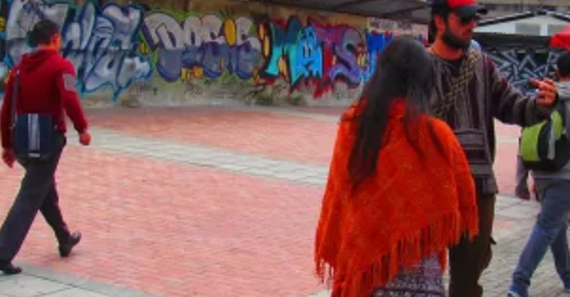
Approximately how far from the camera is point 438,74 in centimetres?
400

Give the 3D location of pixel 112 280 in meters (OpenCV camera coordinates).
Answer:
(-1.09, 0.84, 5.93)

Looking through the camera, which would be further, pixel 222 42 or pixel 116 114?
pixel 222 42

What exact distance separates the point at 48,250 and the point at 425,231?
14.5 feet

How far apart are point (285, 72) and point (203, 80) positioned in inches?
121

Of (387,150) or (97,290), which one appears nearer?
(387,150)

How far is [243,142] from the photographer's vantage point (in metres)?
14.0

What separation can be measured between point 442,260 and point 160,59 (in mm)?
16264

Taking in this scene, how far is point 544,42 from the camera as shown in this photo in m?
25.6

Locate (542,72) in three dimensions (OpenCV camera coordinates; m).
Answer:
(7.31, -2.14, 25.54)

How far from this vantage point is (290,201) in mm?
9275

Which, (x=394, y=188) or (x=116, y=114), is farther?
(x=116, y=114)

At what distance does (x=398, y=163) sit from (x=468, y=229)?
397 mm

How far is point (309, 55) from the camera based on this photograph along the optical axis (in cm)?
2344

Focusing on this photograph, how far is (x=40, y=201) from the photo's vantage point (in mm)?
6068

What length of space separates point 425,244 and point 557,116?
2.55m

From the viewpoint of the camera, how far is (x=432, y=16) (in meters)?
4.05

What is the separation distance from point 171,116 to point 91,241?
33.6 feet

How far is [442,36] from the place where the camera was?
160 inches

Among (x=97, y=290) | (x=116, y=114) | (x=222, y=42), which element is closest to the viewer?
(x=97, y=290)

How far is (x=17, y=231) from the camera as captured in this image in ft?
19.4

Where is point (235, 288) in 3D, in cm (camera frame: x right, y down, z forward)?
(-31, 89, 589)

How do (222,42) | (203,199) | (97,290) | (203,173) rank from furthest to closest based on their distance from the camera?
(222,42) > (203,173) > (203,199) > (97,290)
